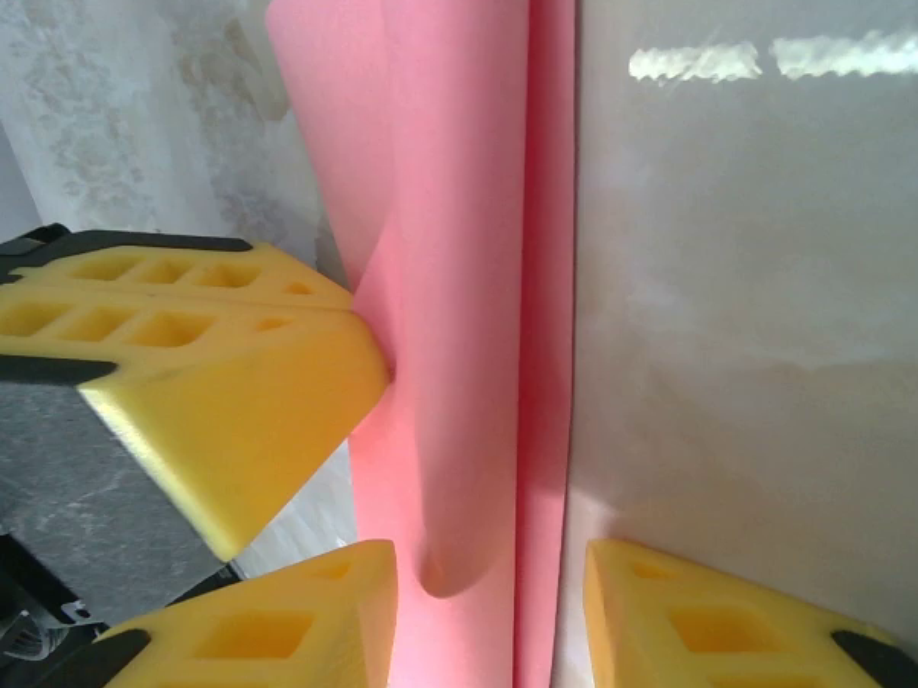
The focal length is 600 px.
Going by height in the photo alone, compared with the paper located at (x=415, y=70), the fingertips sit lower.
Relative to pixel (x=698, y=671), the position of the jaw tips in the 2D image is higher.
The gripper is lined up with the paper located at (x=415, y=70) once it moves 0.3 in left and 2.8 in up.
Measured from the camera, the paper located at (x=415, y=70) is 2.6 in away.
